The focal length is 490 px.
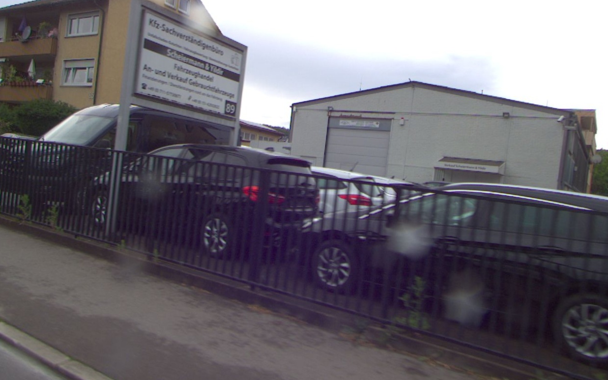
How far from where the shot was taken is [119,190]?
7412 millimetres

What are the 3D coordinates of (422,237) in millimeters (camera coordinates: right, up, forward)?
(1169, -448, 4792)

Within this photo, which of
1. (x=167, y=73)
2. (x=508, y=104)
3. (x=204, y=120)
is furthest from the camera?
(x=508, y=104)

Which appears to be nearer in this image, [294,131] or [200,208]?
[200,208]

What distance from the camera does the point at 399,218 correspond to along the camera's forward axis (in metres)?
4.47

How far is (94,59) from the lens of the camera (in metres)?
26.7

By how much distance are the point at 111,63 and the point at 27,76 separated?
31.6 feet

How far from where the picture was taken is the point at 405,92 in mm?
26218

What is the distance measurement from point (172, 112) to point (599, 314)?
21.7ft

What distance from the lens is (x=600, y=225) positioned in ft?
12.2

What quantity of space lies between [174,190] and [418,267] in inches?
122

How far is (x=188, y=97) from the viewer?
838 centimetres

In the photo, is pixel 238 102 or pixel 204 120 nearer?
pixel 204 120

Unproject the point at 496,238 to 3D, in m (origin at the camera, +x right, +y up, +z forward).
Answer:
(1.88, -0.45, 4.75)

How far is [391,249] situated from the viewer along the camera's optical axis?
4.46 meters

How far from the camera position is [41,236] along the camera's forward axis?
23.7 feet

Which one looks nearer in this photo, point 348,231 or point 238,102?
point 348,231

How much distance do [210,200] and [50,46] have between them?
90.9ft

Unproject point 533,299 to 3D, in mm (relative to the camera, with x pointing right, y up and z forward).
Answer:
(2105, -963, 4495)

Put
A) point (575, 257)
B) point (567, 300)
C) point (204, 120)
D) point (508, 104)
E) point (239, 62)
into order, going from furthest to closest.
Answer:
point (508, 104) > point (239, 62) > point (204, 120) > point (567, 300) > point (575, 257)

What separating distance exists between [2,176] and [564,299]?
824cm

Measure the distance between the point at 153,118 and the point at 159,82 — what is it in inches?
130

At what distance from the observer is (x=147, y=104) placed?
769cm
